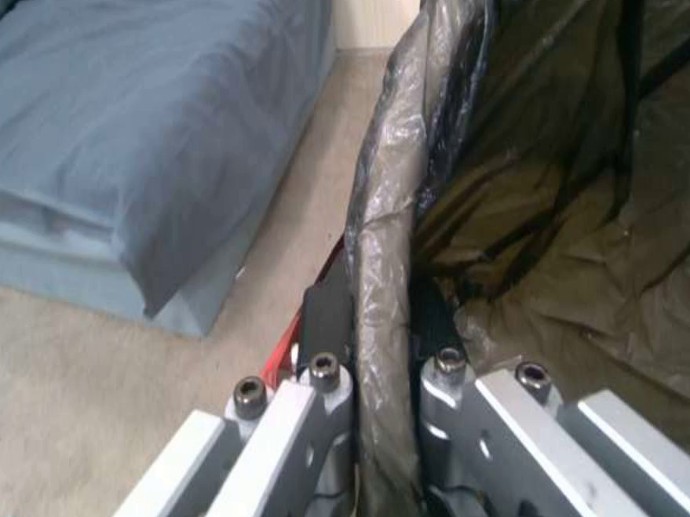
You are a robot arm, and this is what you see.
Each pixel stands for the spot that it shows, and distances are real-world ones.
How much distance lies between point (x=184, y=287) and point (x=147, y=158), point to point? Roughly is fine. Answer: 18 cm
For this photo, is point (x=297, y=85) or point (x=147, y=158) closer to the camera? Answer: point (x=147, y=158)
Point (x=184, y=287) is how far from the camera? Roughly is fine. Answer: 60 cm
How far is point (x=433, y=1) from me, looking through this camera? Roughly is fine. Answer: 12 cm
